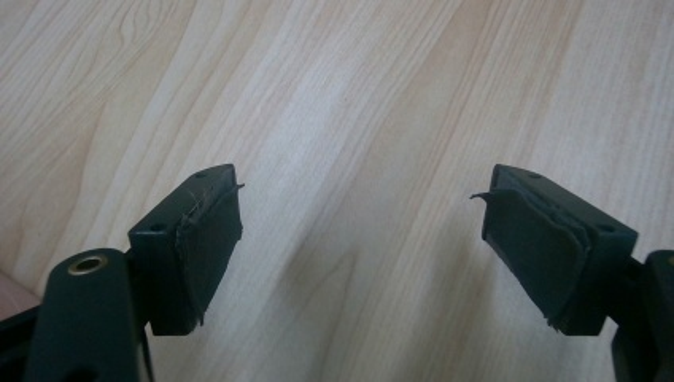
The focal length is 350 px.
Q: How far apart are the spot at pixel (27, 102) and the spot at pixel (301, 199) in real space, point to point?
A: 150 millimeters
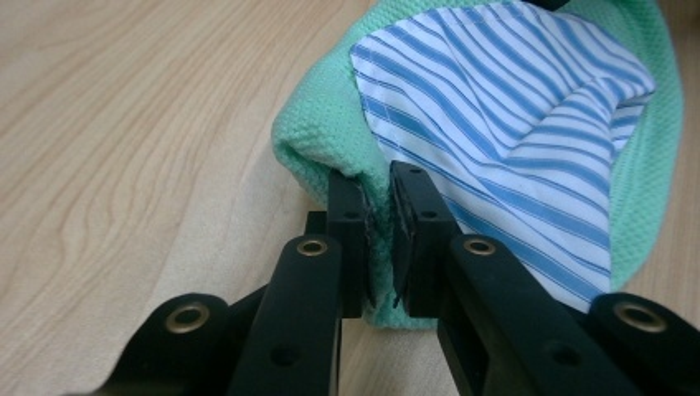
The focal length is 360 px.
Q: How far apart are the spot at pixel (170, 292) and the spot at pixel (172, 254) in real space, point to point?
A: 13 millimeters
